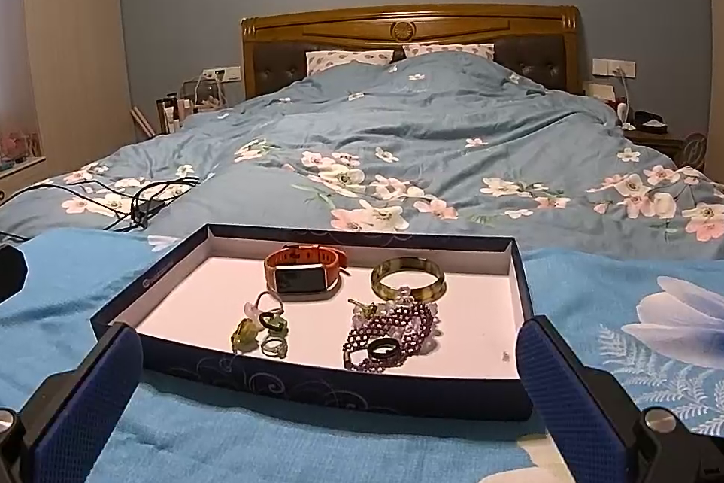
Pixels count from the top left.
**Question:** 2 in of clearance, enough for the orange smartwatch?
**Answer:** Nope.

